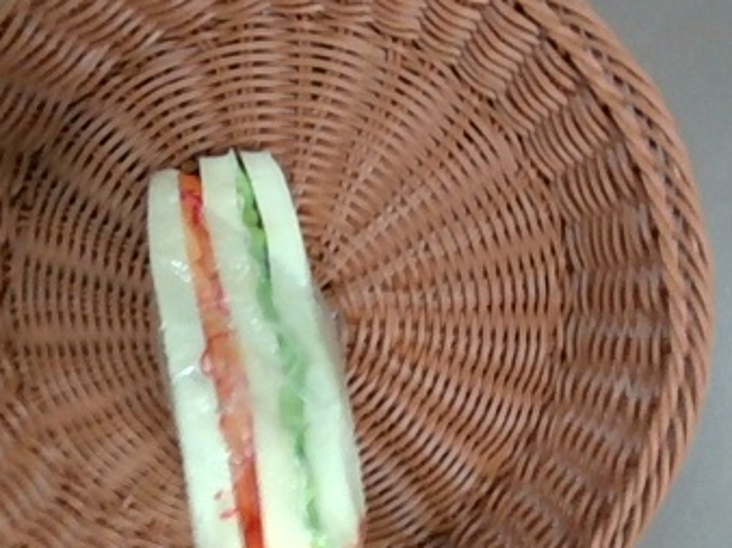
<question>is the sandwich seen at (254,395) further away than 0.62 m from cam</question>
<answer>No.</answer>
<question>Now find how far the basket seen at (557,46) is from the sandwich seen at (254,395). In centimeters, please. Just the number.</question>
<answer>14.7</answer>
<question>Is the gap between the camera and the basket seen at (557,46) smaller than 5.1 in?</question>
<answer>No.</answer>
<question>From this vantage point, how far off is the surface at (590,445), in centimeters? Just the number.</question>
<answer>31.4</answer>
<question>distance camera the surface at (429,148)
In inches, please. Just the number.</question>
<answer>12.4</answer>
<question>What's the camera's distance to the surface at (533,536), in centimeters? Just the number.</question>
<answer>31.7</answer>
